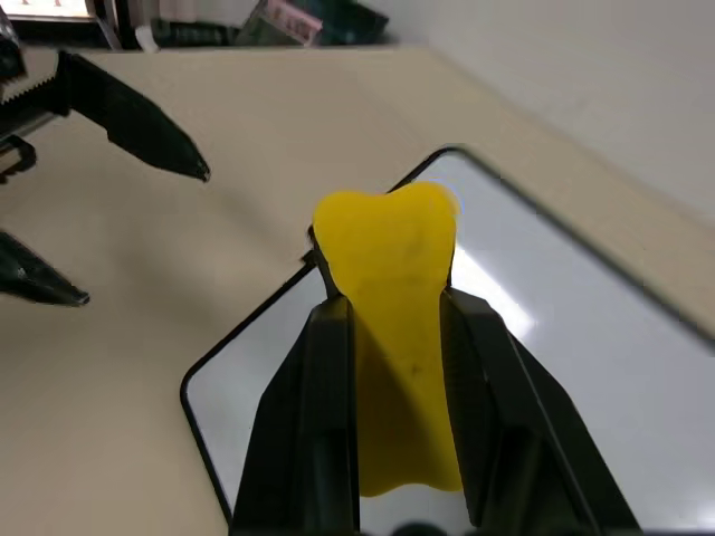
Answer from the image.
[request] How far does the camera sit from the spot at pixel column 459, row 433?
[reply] 8.1 cm
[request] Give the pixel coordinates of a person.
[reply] I don't see any person in this image.
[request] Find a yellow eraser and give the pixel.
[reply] column 389, row 262
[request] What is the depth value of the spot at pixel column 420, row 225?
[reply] 10.5 cm
